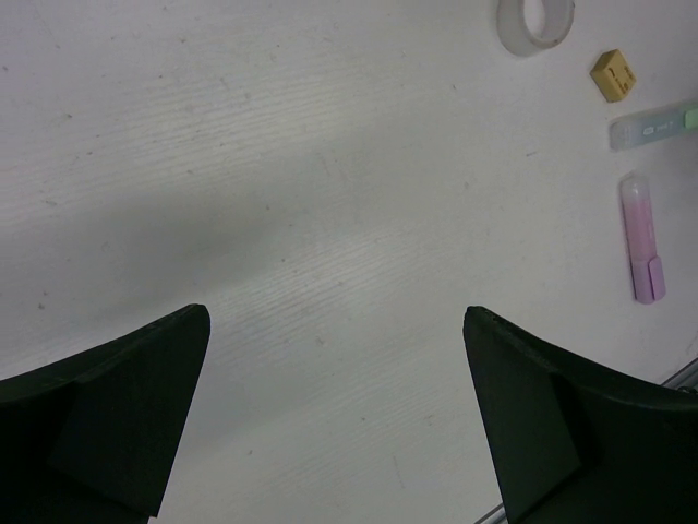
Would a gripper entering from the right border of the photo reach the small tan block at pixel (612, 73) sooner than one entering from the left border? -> yes
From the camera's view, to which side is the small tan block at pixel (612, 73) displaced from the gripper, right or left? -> right
